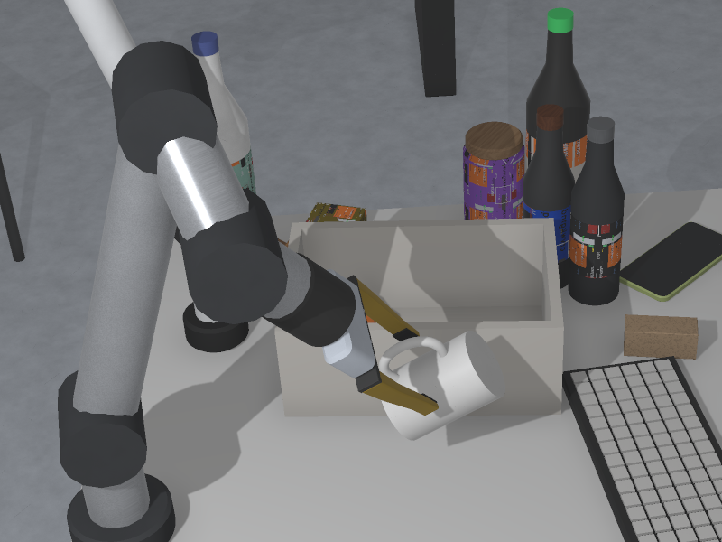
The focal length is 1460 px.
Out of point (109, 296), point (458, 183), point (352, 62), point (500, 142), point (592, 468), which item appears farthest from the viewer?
point (352, 62)

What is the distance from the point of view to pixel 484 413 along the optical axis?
1579 millimetres

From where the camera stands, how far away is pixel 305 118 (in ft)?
13.066

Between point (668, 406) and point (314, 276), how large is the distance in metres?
0.496

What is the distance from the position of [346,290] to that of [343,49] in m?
3.081

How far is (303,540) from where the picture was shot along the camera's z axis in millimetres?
1448

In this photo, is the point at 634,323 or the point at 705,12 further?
the point at 705,12

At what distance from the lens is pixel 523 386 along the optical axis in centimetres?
155.3

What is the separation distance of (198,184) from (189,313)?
1.766 feet

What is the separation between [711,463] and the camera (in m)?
1.477

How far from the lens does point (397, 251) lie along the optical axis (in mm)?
1689

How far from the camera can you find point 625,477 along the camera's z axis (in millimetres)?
1469

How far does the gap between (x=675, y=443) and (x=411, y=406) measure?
0.306 metres

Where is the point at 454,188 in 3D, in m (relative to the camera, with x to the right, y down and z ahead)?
(0.234, -0.207, 3.662)

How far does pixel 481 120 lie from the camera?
3.921 meters

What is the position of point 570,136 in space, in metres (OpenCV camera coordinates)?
(0.249, -0.159, 1.731)

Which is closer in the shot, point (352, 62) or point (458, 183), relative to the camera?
point (458, 183)
